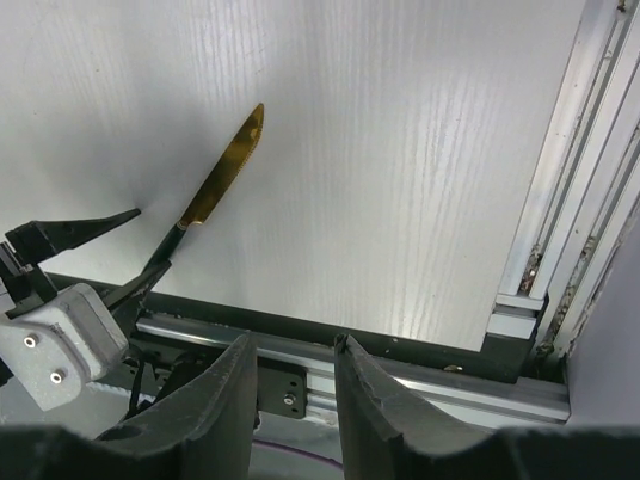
How far to go forward till I'm level with the knife seen at x=235, y=155 in inches? Number only. 7.0
In the photo, does the knife seen at x=235, y=155 appear to the left of the hand? Yes
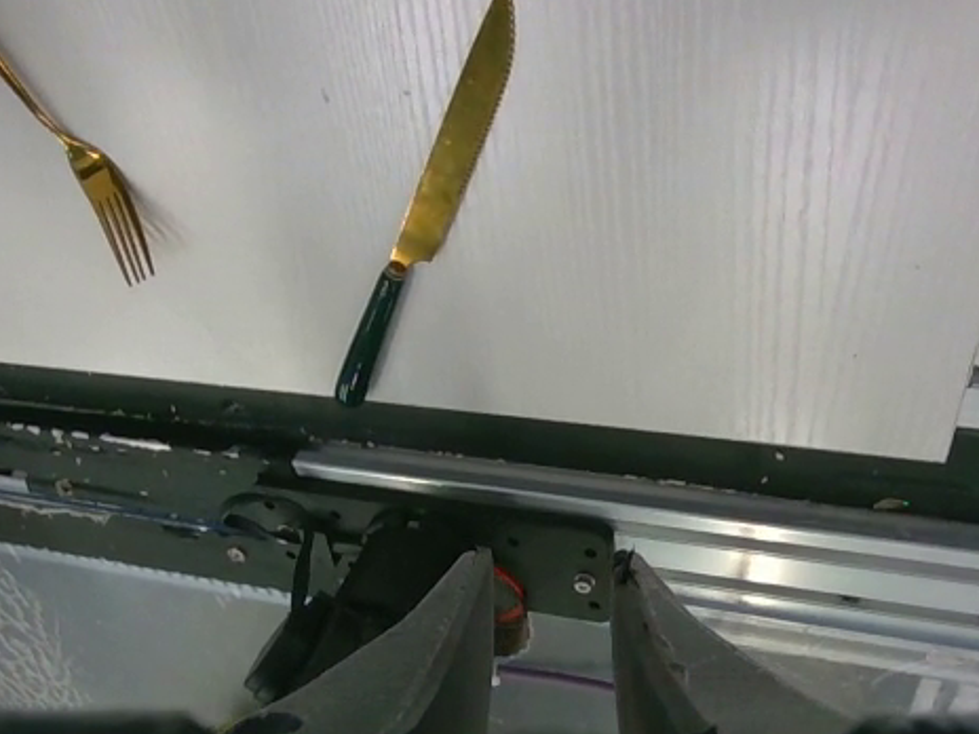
How far to go forward till I'm level with the knife seen at x=484, y=76 in inches? Number only. 7.5
In the photo, does the knife seen at x=484, y=76 appear to the left of the hand? Yes
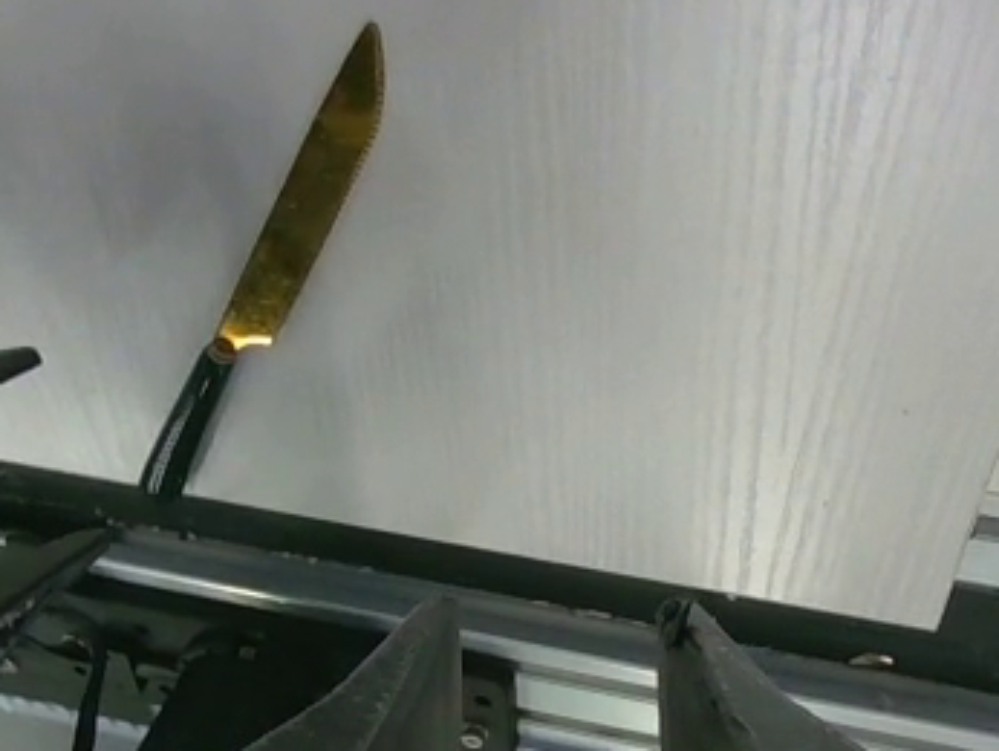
How far to go forward till I'm level with the gold blade seen at x=324, y=168 in inches? Number only. 6.3
In the photo, does the gold blade seen at x=324, y=168 appear to the left of the hand? Yes
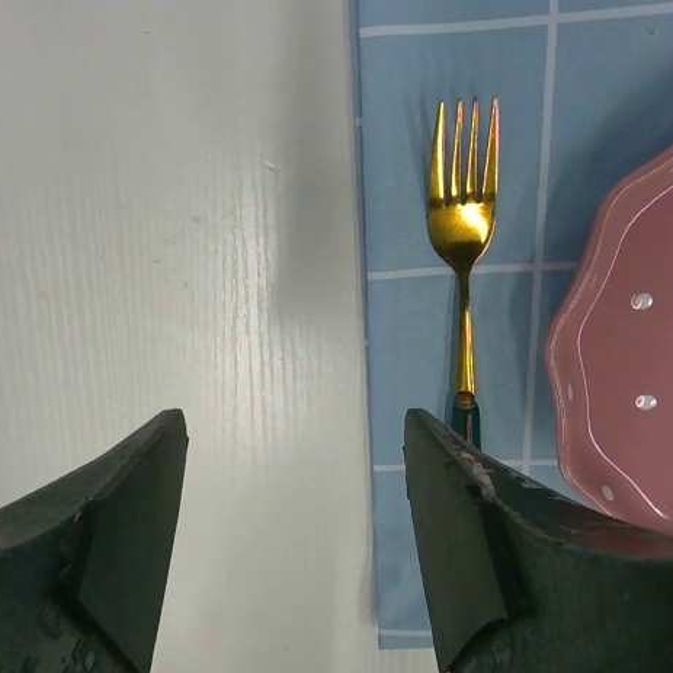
How far to go forward till I'm level with the blue placemat seen at x=601, y=80 in inches? Number only. 4.2
In the photo, does the pink white-dotted plate seen at x=651, y=345 appear to the left of the hand? No
